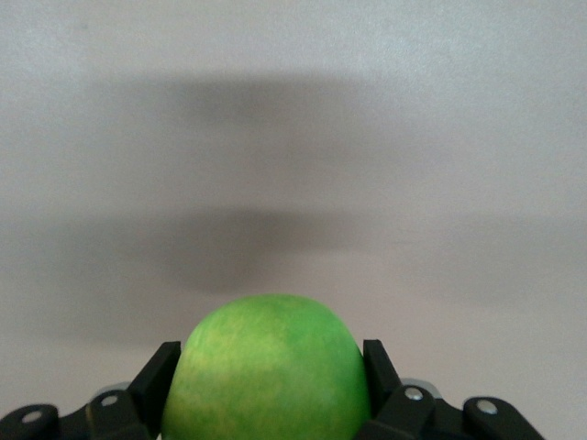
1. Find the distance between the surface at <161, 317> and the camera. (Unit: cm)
33.9
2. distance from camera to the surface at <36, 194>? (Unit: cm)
30.0
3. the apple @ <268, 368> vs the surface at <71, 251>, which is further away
surface at <71, 251>
